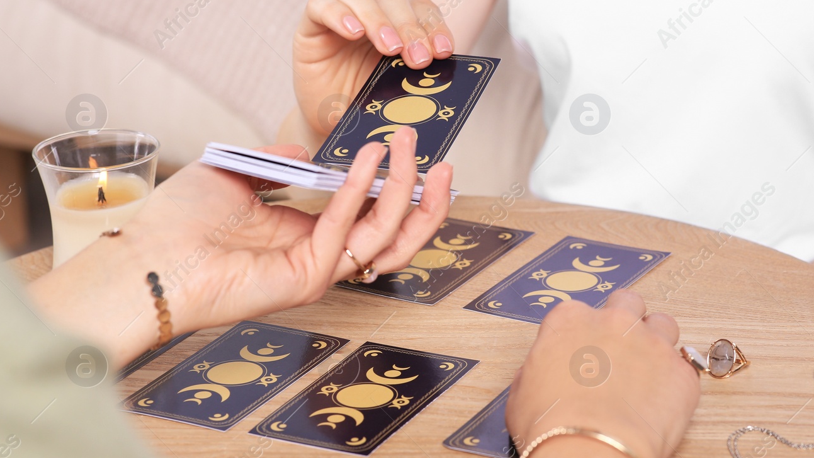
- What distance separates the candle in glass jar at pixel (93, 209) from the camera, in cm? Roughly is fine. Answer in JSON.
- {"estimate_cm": 81}
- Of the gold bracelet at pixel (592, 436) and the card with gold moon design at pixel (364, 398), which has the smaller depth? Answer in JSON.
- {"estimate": "gold bracelet"}
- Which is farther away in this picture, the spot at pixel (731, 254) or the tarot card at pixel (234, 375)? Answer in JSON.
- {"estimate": "spot at pixel (731, 254)"}
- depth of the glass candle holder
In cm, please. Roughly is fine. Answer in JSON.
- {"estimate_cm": 81}
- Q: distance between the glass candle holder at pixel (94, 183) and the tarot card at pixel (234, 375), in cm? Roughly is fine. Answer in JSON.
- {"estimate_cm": 15}
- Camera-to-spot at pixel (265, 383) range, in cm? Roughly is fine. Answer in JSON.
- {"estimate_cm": 76}
